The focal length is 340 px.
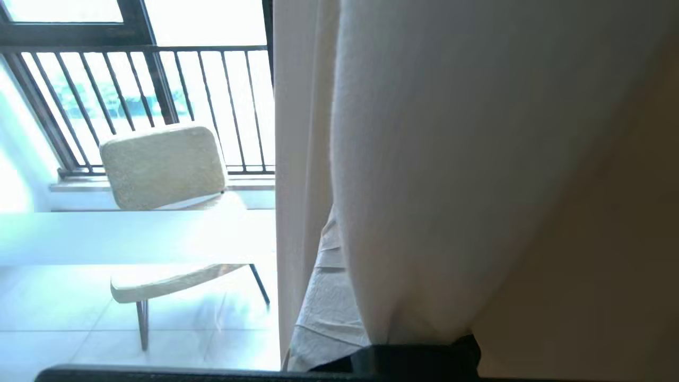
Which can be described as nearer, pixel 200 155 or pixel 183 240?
pixel 183 240

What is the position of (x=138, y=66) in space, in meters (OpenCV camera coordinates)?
(-1.010, -0.637, 1.661)

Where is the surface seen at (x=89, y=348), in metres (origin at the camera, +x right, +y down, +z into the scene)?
(-1.104, 0.645, 1.479)

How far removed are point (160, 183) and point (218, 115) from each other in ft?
1.534

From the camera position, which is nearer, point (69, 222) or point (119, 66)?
point (69, 222)

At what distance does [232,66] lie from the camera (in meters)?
1.644

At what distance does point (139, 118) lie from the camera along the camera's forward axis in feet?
5.983

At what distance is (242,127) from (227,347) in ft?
3.525

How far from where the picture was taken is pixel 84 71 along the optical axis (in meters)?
1.675

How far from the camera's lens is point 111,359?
1.438m

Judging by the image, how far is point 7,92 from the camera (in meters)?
1.660

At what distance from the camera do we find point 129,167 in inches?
58.83

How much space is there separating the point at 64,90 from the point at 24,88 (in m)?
0.184

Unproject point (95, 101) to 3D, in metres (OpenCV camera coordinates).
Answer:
(-1.298, -0.502, 1.768)

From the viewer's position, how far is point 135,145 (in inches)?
58.20

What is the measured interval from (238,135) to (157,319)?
0.976 m

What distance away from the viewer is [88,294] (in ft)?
5.473

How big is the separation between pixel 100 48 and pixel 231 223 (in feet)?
5.924

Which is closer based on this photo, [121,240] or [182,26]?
[121,240]

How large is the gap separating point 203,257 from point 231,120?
1625mm

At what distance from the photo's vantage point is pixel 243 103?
1762 mm
